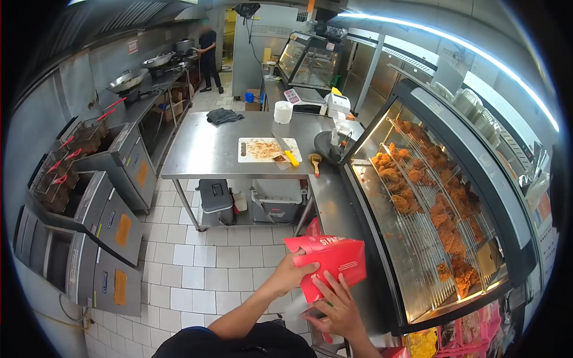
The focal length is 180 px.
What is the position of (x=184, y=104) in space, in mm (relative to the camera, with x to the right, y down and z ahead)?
(-1412, -1155, 2183)

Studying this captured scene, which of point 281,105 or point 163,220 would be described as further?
point 163,220

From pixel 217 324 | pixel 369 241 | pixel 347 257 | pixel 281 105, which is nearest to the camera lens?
pixel 217 324

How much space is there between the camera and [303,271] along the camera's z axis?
0.328 metres

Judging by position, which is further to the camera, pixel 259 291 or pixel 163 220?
pixel 163 220

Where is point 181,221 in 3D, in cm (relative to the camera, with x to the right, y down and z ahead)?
(-87.4, 31.6, 139.3)

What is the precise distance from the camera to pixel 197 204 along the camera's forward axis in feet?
4.677

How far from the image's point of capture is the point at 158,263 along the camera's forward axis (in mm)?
1114

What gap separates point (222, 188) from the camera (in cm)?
124.3

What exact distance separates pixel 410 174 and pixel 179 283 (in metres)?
1.589

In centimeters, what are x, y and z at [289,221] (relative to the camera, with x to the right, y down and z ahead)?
(4.7, 27.3, 136.6)

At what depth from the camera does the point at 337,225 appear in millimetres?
773

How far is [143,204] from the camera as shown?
118.9cm

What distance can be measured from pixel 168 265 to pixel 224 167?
960 millimetres

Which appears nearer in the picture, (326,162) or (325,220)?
(325,220)

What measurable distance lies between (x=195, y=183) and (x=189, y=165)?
89.3 centimetres

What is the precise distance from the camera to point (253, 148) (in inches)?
39.74

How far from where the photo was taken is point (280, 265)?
13.72 inches

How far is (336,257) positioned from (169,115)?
7.376 feet

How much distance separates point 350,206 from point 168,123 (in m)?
2.053

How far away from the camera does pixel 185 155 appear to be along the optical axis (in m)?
0.927

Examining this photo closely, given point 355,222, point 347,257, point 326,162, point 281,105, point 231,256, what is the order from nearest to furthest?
1. point 347,257
2. point 355,222
3. point 326,162
4. point 281,105
5. point 231,256

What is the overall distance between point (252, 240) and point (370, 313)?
3.544 ft
